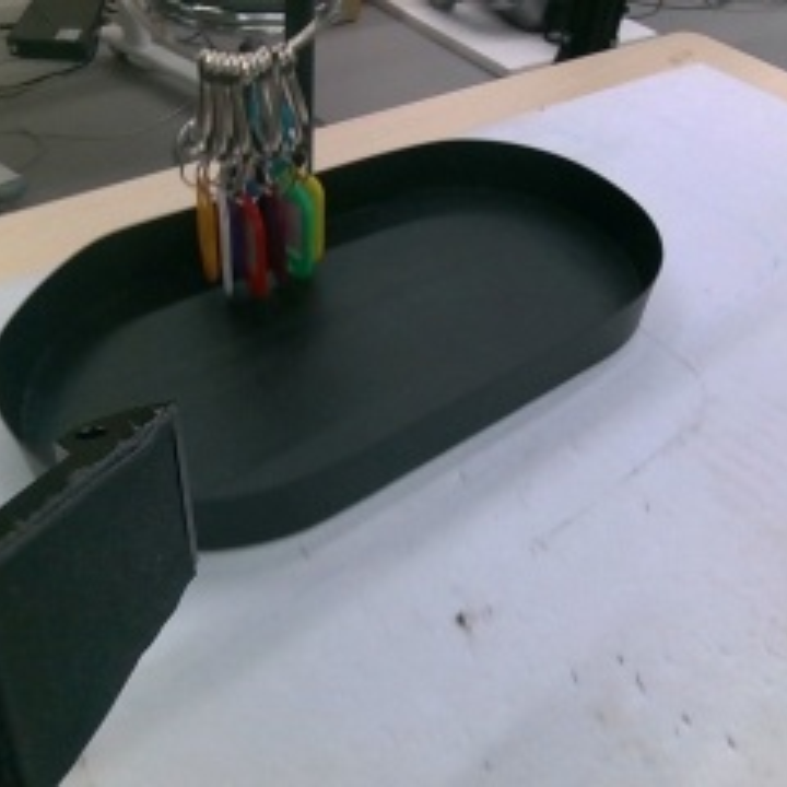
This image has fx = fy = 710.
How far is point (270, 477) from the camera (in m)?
0.257
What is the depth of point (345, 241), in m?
0.357
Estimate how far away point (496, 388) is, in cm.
26.9
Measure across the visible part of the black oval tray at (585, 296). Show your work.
True size ≈ 28.4 cm
Opposite edges: (17, 436), (660, 252)
Size in the image = √((660 − 17)² + (436 − 252)²) = 669 px
